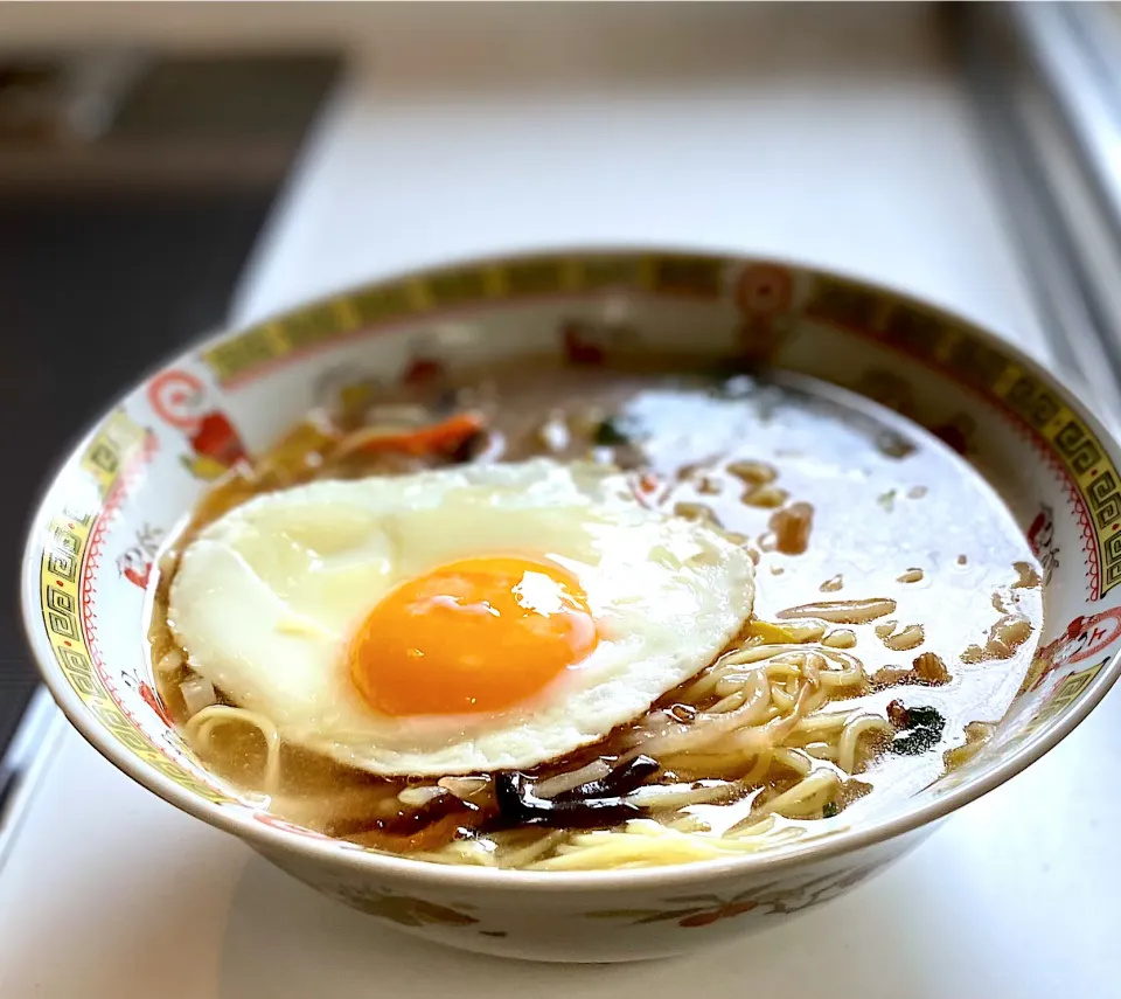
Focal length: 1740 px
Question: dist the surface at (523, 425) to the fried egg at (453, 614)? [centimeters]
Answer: 7.7

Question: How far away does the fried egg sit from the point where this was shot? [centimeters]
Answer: 29.2

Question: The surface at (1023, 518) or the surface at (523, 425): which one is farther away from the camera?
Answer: surface at (523, 425)

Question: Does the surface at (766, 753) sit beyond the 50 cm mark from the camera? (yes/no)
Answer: No

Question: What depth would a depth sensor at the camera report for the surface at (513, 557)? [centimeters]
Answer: 31.1

